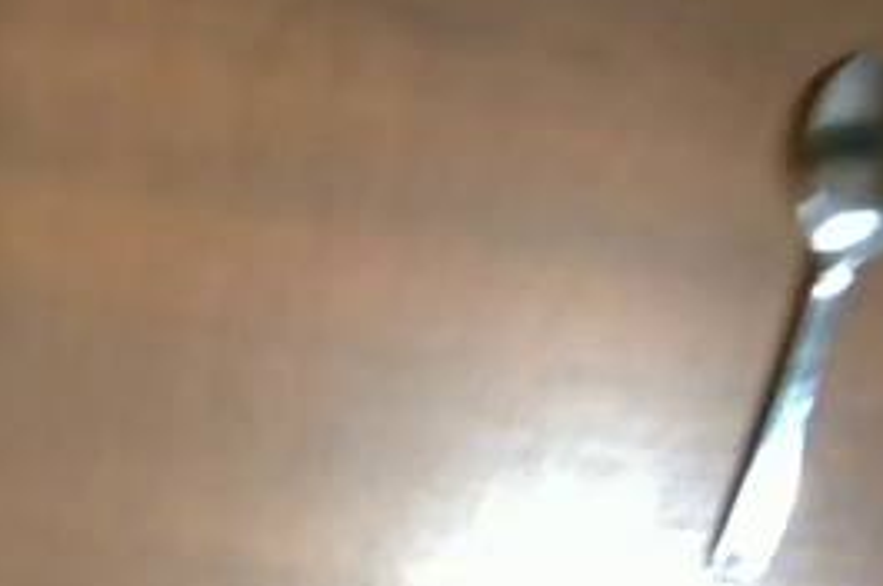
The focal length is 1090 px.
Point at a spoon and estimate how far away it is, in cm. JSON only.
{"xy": [861, 134], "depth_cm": 34.2}
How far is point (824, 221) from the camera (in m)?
0.348
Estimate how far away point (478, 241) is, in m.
0.351
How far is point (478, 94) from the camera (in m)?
0.337
